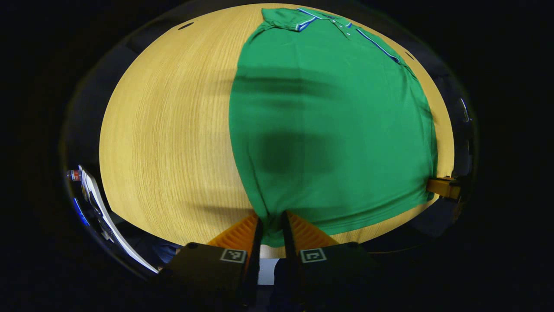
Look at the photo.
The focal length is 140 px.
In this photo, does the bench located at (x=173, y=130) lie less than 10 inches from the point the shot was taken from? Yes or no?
yes

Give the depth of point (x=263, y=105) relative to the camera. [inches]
Approximately 4.9 inches.

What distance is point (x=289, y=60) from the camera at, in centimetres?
It's 11.8 centimetres away.

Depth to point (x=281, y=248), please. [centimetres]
Somewhere near 14.7 centimetres.

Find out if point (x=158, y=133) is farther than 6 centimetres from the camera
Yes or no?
yes

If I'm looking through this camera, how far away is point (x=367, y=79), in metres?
Roughly 0.124 metres.

